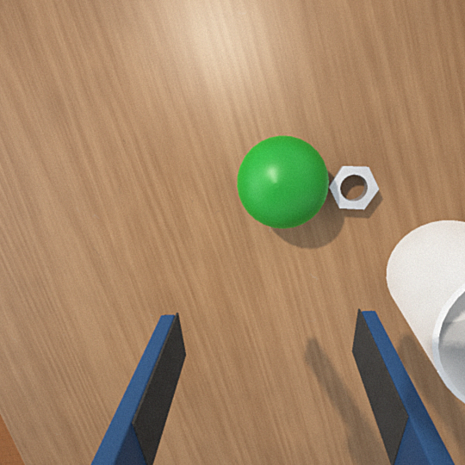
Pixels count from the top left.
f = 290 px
> which direction should the robot hand go, and how much, to face the nut straight on
Report lengths in inches.
It needs 3.0 in right and 0.9 in up.
> which direction should the robot hand go, and how much, to face the ball straight on
Report lengths in inches.
It needs 0.4 in right and 1.7 in up.
> which direction should the robot hand go, and how much, to face the spot at column 356, row 19 straight on
Report lengths in inches.
It needs 2.6 in right and 5.6 in up.
> which direction should the robot hand go, and how much, to face the spot at column 455, row 393 straight on
Report lengths in inches.
It needs 3.9 in right and 2.0 in down.
> What's the approach distance from the fingertips to the ball? Report lengths in inches.
3.2 in more.
> Project the fingertip-to-nut vector onto the approach axis: how long is it? Report lengths in inches.
About 4.6 in, forward only.
